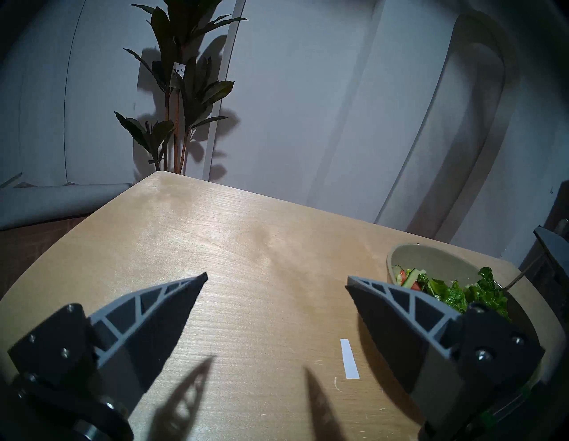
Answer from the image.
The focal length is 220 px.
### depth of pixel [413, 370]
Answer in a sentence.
The distance between the lens and pixel [413, 370] is 6.3 centimeters.

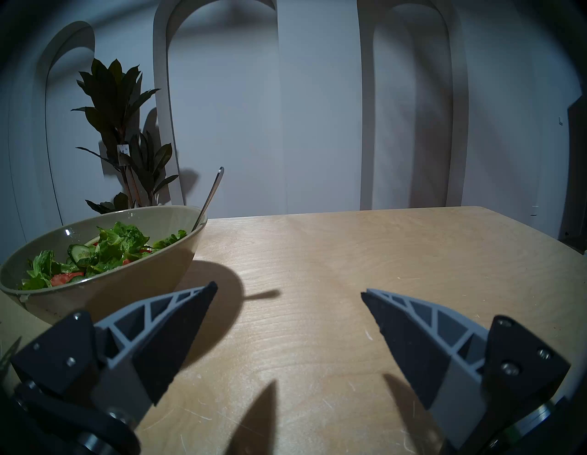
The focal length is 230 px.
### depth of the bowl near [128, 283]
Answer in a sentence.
The distance between the lens and the bowl near [128, 283] is 13.9 centimeters.

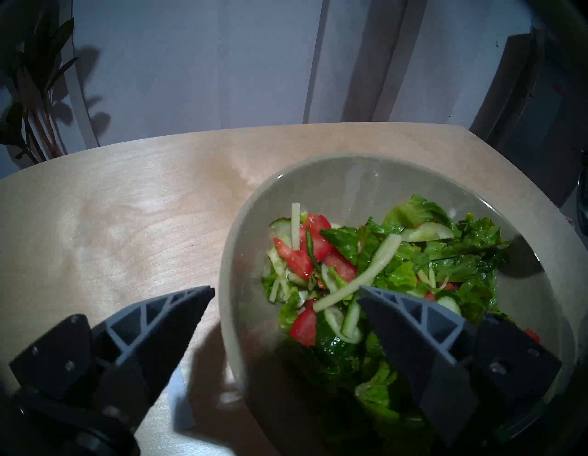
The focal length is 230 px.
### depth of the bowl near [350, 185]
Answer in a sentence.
The distance between the lens and the bowl near [350, 185] is 18.5 centimeters.

